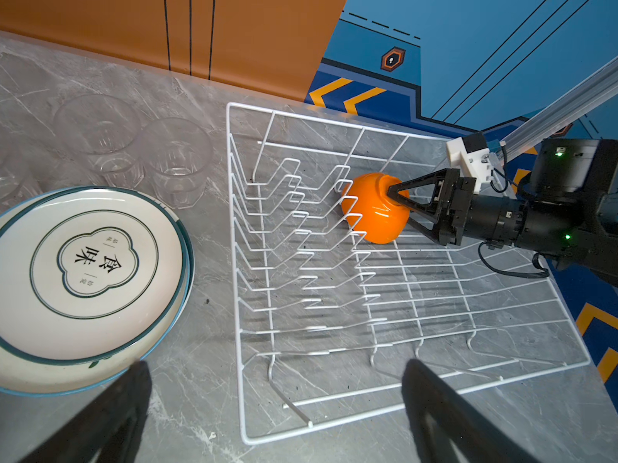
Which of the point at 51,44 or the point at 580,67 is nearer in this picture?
the point at 51,44

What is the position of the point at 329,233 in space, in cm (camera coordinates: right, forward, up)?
(3.0, 43.9, -0.2)

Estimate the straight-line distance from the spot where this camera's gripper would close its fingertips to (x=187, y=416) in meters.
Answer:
0.26

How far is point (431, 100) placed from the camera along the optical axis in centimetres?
62.5

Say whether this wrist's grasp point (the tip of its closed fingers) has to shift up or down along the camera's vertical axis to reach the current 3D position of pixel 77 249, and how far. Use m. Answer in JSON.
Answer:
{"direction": "up", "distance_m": 0.031}

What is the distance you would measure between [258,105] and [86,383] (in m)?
0.47

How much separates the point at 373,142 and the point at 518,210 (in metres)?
0.30

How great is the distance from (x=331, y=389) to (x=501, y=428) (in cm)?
27.8

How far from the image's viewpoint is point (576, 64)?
23.56 inches

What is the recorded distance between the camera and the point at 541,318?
557 mm

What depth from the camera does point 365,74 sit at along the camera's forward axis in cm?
54.1

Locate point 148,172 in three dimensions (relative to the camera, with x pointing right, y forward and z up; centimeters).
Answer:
(-22.2, 33.2, 7.6)

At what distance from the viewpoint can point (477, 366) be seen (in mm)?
453

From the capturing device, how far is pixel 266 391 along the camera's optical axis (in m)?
0.31

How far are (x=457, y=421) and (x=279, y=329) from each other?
29.0cm

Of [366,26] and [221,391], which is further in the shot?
[366,26]

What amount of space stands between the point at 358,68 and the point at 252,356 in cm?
52.3

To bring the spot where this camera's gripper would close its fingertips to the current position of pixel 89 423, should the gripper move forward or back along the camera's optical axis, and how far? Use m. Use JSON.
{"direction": "back", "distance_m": 0.036}

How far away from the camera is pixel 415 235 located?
509 mm

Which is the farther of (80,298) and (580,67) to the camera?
(580,67)

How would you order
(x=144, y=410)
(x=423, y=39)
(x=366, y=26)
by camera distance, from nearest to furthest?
1. (x=144, y=410)
2. (x=366, y=26)
3. (x=423, y=39)

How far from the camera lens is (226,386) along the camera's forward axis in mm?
296

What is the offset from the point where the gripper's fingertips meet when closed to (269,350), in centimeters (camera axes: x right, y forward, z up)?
(-4.0, 23.6, -9.3)

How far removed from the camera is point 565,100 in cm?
66.3

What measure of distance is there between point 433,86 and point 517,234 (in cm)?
38.6

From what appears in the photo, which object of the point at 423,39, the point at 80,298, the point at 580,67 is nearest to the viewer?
the point at 80,298

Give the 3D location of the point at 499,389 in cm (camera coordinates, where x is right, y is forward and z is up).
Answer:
(29.5, 45.2, -23.2)
